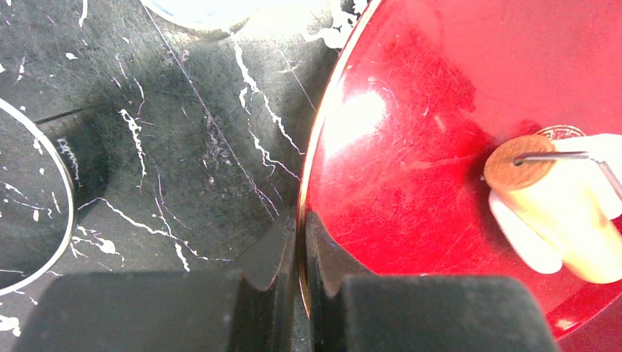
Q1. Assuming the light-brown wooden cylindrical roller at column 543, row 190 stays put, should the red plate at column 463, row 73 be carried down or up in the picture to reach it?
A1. Down.

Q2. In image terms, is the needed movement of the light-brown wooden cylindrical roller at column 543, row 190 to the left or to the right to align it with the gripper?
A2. Left.

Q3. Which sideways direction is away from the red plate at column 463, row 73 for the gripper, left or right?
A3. Left.

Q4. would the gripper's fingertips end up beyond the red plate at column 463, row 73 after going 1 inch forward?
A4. Nope.

